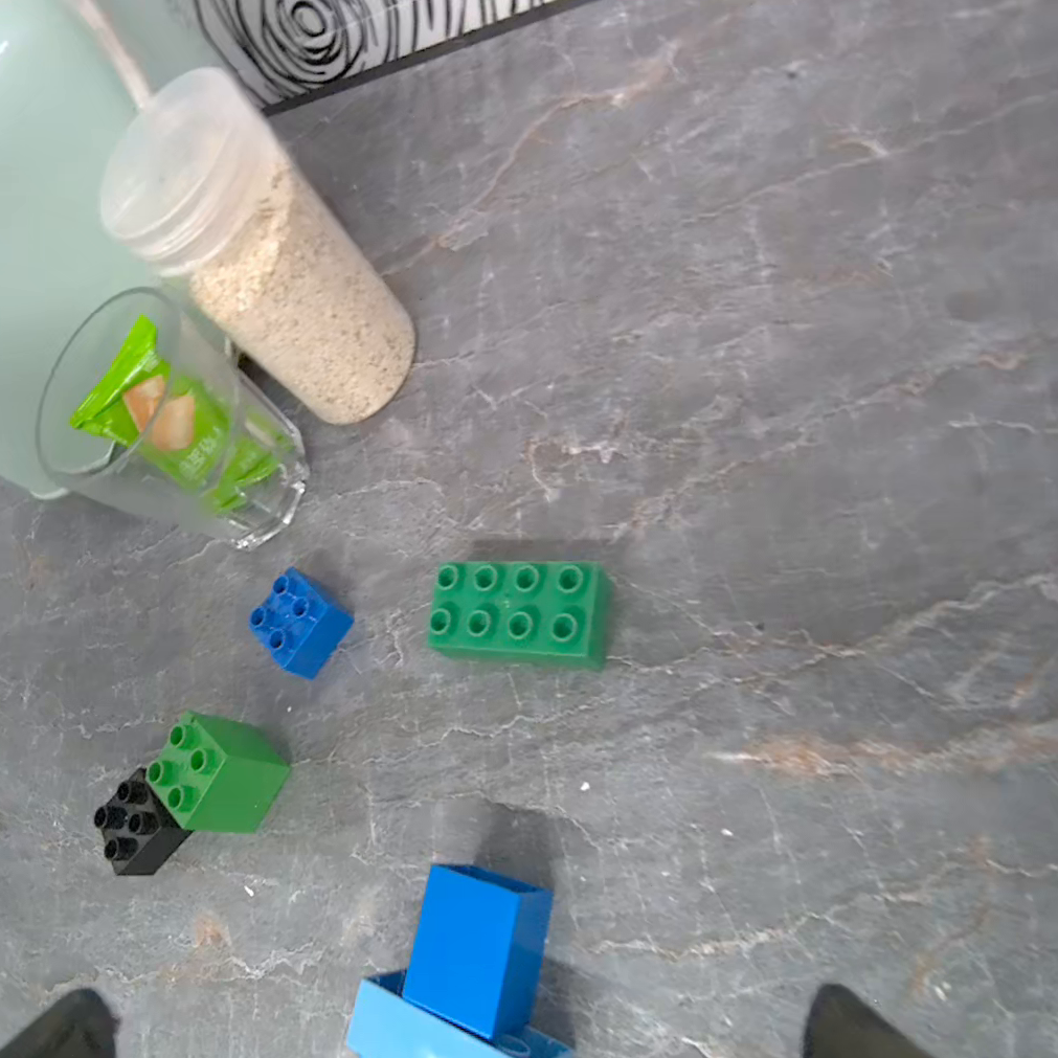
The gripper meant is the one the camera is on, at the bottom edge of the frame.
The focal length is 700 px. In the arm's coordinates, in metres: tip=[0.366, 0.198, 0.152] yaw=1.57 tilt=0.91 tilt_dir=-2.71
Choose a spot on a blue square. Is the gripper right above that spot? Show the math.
Blue square: pixel (484, 925)
Going straight down, the gripper lands at: (688, 948)
Offset right in the picture ≈ -0.053 m
Offset up in the picture ≈ 0.006 m
Picture right, in the arm's axes = (cos(yaw), sin(yaw)) = (cos(1.57), sin(1.57)) = (0.001, 1.000)
Picture up, in the arm's axes = (-sin(yaw), cos(yaw)) = (-1.000, 0.001)
Move = offset right × picture right + offset up × picture up = -0.053 × (0.001, 1.000) + 0.006 × (-1.000, 0.001) = (-0.006, -0.053) m
New position = tip + move = (0.366, 0.198) + (-0.006, -0.053) = (0.360, 0.145) m
Length of the move = √((-0.006)² + (-0.053)²) = 0.053 m
Lined up (within 0.02 m)? 0.053 ≥ 0.02, so no
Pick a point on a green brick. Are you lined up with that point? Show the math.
Green brick: pixel (512, 611)
Going straight down, the gripper lands at: (688, 948)
Offset right in the picture ≈ -0.047 m
Offset up in the picture ≈ 0.103 m
Picture right, in the arm's axes = (cos(yaw), sin(yaw)) = (cos(1.57), sin(1.57)) = (0.001, 1.000)
Picture up, in the arm's axes = (-sin(yaw), cos(yaw)) = (-1.000, 0.001)
Move = offset right × picture right + offset up × picture up = -0.047 × (0.001, 1.000) + 0.103 × (-1.000, 0.001) = (-0.103, -0.047) m
New position = tip + move = (0.366, 0.198) + (-0.103, -0.047) = (0.263, 0.151) m
Length of the move = √((-0.103)² + (-0.047)²) = 0.113 m
Lined up (within 0.02 m)? 0.113 ≥ 0.02, so no
